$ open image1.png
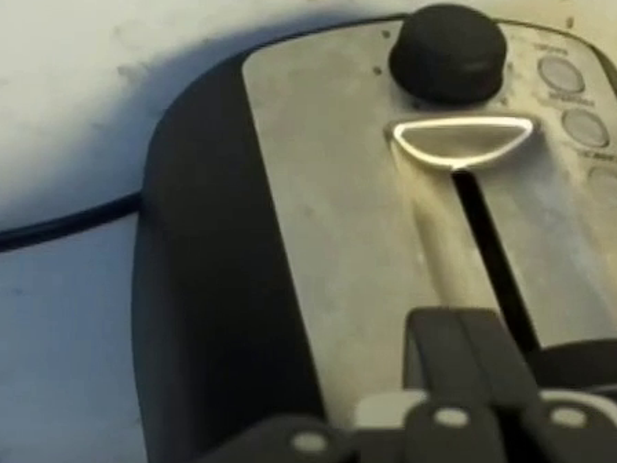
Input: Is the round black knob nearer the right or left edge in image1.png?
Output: Right.
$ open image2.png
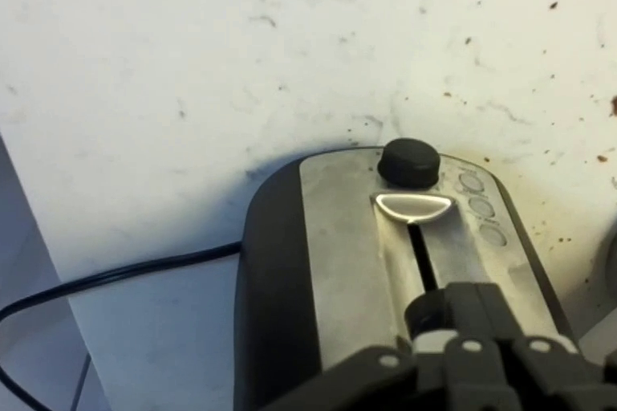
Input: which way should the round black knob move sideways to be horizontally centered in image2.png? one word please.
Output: Left.
